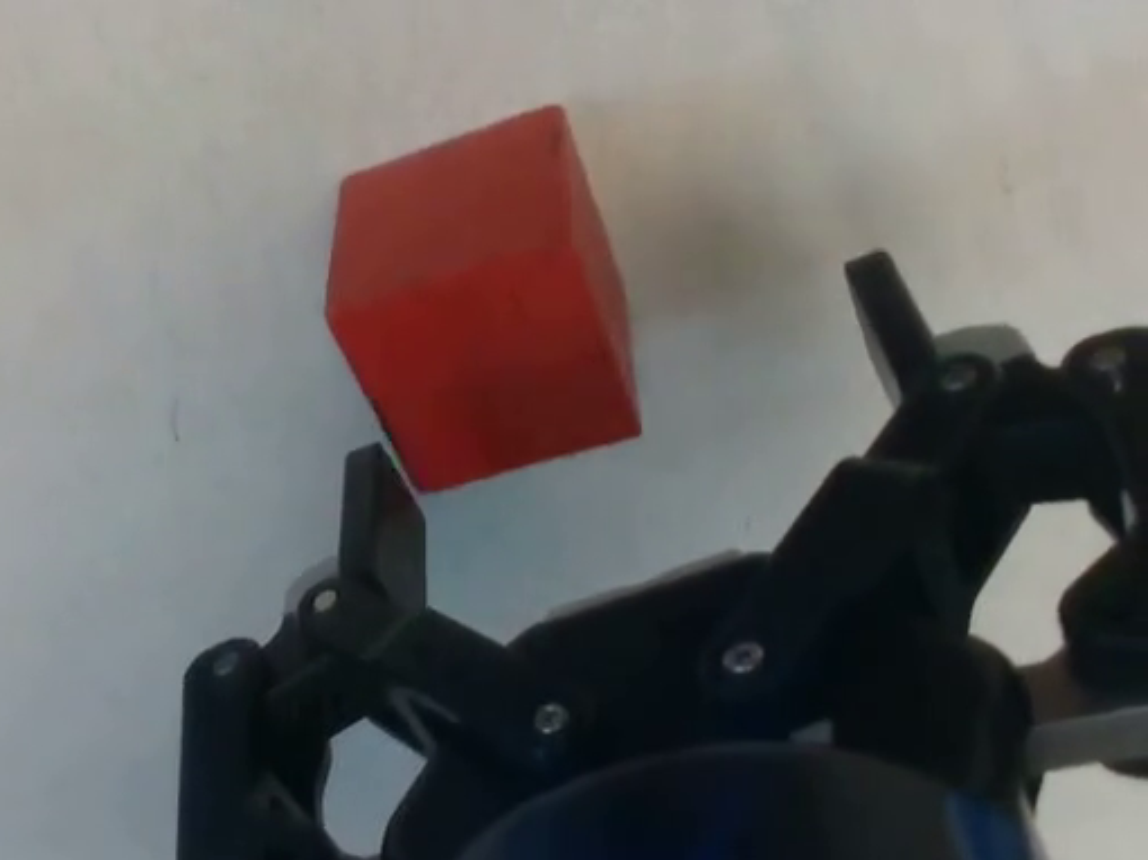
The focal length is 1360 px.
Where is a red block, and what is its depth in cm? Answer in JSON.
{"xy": [476, 282], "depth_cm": 24.8}
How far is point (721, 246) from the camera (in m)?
0.300
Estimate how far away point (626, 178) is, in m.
0.288
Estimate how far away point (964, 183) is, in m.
0.288
